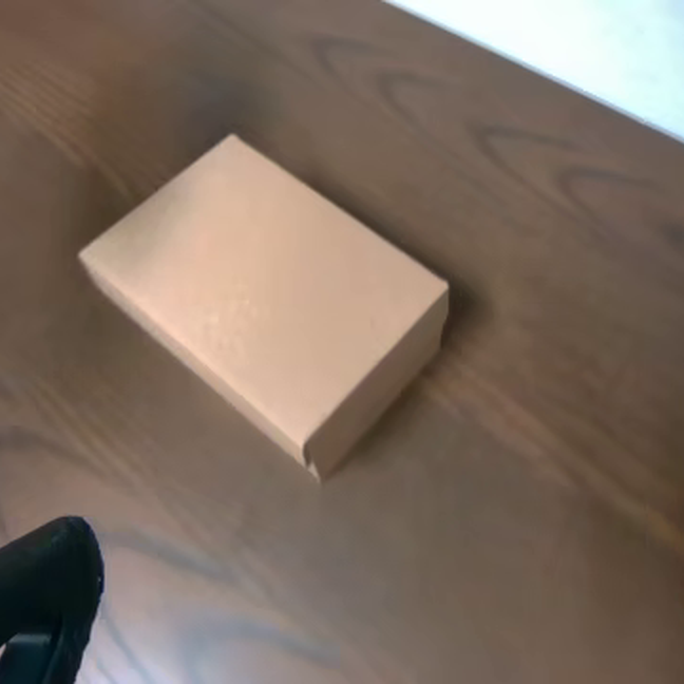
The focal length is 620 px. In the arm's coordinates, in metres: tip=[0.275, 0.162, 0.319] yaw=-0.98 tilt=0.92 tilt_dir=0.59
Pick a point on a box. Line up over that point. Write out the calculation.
Box: pixel (289, 304)
Going straight down, the gripper lands at: (395, 644)
Error right in the picture ~ -0.066 m
Error up in the picture ~ 0.182 m
Picture right, in the arm's axes = (cos(yaw), sin(yaw)) = (cos(-0.98), sin(-0.98)) = (0.557, -0.830)
Picture up, in the arm's axes = (-sin(yaw), cos(yaw)) = (0.830, 0.557)
Move = error right * picture right + error up * picture up = -0.066 * (0.557, -0.830) + 0.182 * (0.830, 0.557) = (0.114, 0.156) m
Goal = tip + move = (0.275, 0.162) + (0.114, 0.156) = (0.389, 0.318) m
Length of the move = sqrt(0.114**2 + 0.156**2) = 0.193 m
Already lined up (within 0.02 m)? 0.193 >= 0.02, so no
